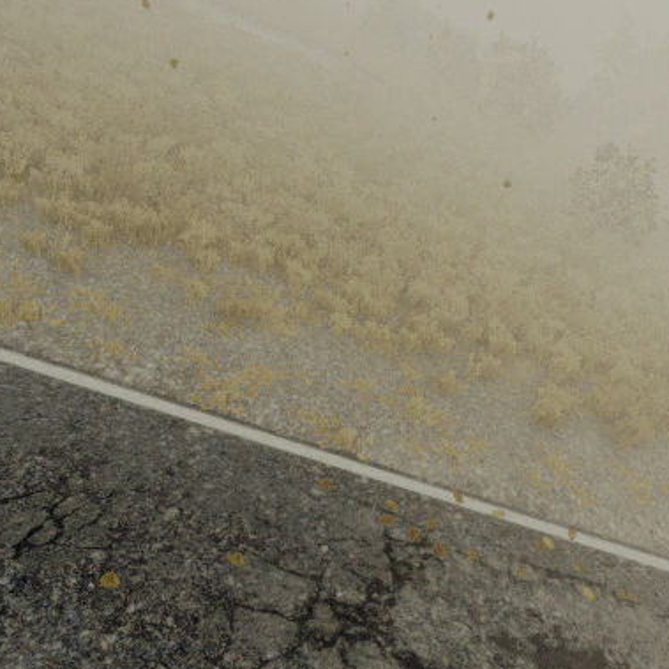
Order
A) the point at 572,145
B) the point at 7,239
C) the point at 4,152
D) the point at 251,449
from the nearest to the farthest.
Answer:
the point at 251,449 < the point at 7,239 < the point at 4,152 < the point at 572,145

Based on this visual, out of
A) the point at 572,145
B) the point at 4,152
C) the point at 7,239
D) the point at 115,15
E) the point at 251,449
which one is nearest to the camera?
the point at 251,449

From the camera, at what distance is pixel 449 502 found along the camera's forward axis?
6.24 m

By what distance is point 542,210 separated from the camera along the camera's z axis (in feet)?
50.3

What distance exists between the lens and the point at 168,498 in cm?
544

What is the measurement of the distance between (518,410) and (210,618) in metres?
5.10

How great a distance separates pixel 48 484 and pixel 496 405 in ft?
18.1

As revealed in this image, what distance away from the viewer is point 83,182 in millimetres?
9234

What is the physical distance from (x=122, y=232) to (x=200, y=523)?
5317mm

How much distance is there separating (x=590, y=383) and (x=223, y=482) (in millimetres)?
6523

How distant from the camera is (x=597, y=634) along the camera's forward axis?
17.5 ft

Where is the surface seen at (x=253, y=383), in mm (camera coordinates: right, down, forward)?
(-933, 572, 7100)

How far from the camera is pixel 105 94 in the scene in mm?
12278

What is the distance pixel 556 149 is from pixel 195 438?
2129 cm

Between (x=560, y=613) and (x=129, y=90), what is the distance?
1253 cm

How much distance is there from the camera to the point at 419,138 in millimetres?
16730

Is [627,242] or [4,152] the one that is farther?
[627,242]

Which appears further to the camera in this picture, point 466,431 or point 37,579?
point 466,431

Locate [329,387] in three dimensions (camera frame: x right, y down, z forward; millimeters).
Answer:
(-24, 663, 7469)

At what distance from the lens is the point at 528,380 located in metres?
8.79

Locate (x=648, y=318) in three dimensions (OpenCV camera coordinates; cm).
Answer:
(638, -33, 1067)

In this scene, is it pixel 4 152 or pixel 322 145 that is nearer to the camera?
pixel 4 152

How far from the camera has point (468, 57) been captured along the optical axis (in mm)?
25062
